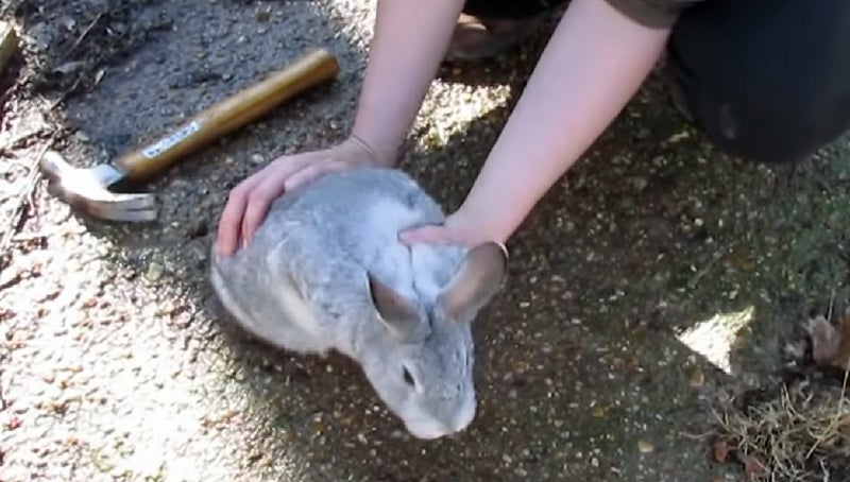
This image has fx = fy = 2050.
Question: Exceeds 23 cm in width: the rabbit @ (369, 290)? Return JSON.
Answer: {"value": false}

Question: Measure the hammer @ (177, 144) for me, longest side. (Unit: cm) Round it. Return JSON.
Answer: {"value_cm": 30}

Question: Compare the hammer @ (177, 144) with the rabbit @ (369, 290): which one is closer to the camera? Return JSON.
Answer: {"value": "rabbit"}

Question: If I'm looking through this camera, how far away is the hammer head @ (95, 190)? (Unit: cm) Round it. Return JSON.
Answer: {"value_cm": 201}

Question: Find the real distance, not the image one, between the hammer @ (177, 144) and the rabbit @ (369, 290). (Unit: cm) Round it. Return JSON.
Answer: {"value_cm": 48}

